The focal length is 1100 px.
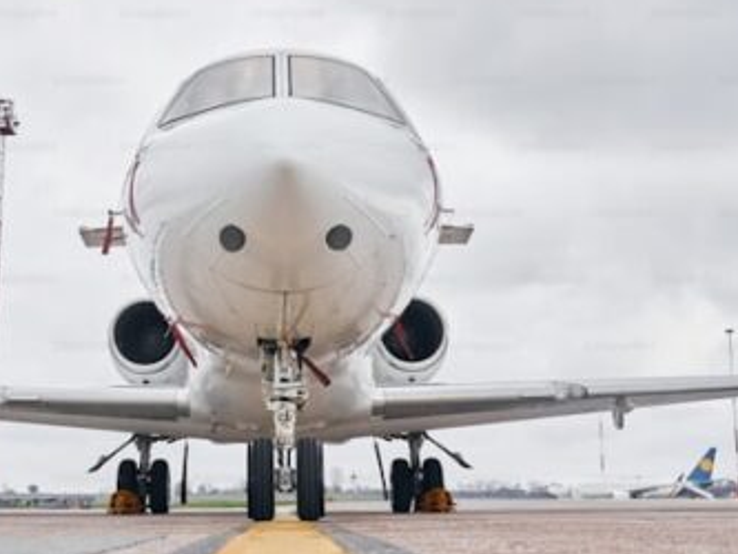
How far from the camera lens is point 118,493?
15573 millimetres

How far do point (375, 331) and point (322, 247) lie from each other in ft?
7.45

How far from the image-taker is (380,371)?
45.8 ft

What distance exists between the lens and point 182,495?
14.8 meters

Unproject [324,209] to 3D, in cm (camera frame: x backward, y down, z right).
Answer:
(-614, -38, -25)

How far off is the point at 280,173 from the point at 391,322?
2845 mm

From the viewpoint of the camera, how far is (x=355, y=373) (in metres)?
11.0

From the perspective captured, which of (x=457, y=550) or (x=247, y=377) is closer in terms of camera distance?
(x=457, y=550)

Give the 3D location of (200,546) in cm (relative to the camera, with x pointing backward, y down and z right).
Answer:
(-473, 115, -72)

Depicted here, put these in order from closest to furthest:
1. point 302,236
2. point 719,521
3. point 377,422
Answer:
point 302,236
point 719,521
point 377,422

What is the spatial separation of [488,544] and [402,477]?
39.8ft

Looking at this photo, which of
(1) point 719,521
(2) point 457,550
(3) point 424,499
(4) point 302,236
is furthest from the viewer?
(3) point 424,499

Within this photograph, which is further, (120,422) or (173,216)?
(120,422)

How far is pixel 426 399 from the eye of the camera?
1248 centimetres

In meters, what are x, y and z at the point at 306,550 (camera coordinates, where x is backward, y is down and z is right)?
(-4.62, 1.13, -0.26)

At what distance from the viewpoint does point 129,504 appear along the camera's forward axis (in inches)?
618

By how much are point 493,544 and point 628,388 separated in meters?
8.34

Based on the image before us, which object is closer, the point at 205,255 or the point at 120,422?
the point at 205,255

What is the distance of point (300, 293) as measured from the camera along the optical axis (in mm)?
6949

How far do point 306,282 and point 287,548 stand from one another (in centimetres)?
227

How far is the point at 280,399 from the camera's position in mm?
7779

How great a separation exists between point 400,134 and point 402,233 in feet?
2.49

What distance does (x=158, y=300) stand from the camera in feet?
27.1
